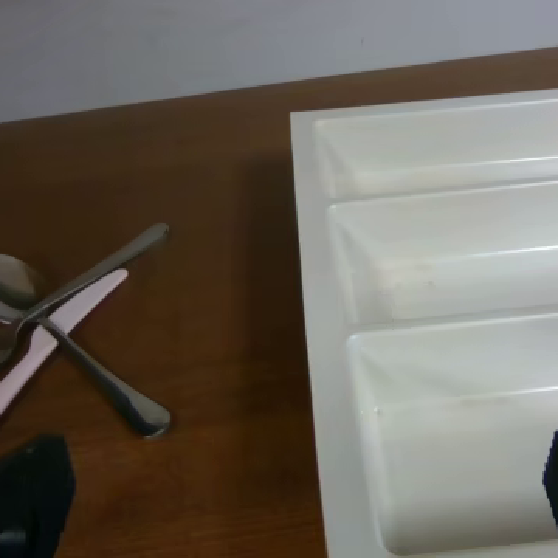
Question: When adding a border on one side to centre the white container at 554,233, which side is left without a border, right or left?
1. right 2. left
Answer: 2

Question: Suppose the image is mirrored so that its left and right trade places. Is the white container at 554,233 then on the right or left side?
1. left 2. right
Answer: 1

